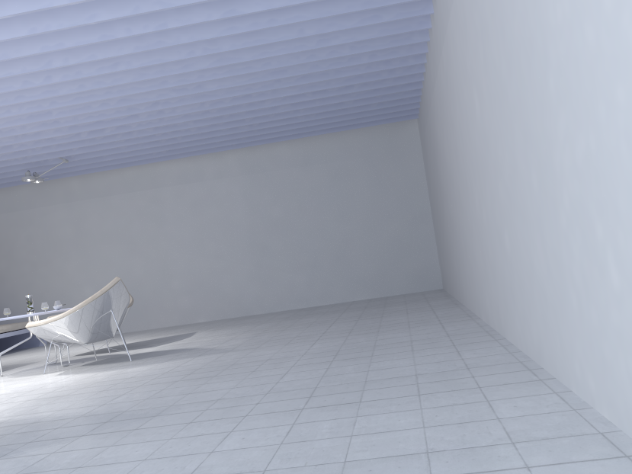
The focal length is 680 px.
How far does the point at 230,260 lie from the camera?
405 inches

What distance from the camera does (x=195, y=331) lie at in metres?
8.43

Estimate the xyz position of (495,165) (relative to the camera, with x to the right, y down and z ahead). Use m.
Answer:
(0.93, -0.37, 3.50)

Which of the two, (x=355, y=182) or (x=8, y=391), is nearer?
(x=8, y=391)

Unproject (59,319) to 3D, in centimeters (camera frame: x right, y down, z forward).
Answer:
(-218, 70, 576)

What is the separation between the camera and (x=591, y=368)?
7.15 feet

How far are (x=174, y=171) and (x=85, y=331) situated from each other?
16.0ft

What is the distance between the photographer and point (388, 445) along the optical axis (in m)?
2.15

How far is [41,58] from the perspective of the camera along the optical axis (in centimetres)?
539

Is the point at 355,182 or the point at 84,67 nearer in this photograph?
the point at 84,67

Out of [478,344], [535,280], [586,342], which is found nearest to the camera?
[586,342]

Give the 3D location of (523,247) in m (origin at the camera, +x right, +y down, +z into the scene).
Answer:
(0.94, 0.05, 3.06)

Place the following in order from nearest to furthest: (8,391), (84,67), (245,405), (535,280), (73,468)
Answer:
1. (73,468)
2. (535,280)
3. (245,405)
4. (8,391)
5. (84,67)

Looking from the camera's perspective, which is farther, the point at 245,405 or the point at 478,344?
the point at 478,344

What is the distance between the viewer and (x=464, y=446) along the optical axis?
6.61ft

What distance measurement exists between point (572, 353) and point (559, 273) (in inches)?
11.2

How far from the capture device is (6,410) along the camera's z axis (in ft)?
13.5

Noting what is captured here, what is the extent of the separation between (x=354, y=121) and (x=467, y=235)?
4.29 metres

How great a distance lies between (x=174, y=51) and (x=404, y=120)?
182 inches

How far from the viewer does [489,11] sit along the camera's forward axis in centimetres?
301

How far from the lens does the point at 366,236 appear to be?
10.0m

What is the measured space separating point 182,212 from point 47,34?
5485 mm

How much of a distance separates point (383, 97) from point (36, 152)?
14.2 ft
